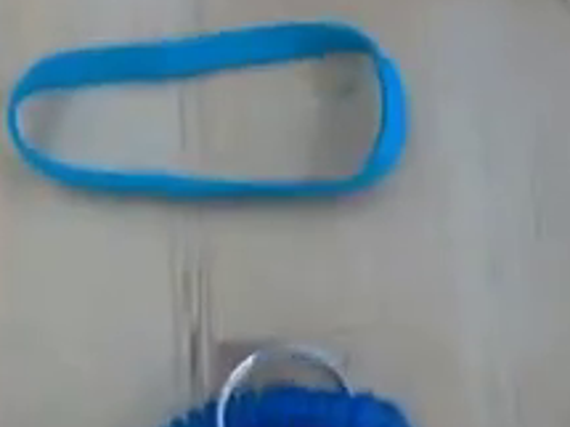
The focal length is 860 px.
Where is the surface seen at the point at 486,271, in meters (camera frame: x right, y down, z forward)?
(0.035, 0.010, 0.146)

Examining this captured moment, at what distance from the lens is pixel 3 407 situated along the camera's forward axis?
16.5 centimetres

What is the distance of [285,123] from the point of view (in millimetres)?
165

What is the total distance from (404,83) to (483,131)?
18 mm

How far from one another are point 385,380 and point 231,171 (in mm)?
49

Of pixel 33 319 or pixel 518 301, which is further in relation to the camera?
pixel 33 319

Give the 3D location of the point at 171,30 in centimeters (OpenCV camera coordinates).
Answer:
(-2.1, -3.5, 17.7)

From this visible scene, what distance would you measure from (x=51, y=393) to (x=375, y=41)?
8.9cm

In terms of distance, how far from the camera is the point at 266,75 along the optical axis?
16.8 centimetres

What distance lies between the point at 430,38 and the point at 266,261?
51 mm

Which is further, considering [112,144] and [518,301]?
[112,144]

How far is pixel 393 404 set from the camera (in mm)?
144

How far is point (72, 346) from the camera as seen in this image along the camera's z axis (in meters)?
0.16

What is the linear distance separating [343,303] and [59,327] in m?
0.05

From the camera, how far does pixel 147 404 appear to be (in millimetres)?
157

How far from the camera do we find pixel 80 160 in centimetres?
17.4

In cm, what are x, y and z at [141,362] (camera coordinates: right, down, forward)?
(-2.6, 2.7, 15.9)

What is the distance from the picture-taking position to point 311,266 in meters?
0.15

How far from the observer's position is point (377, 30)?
165 mm
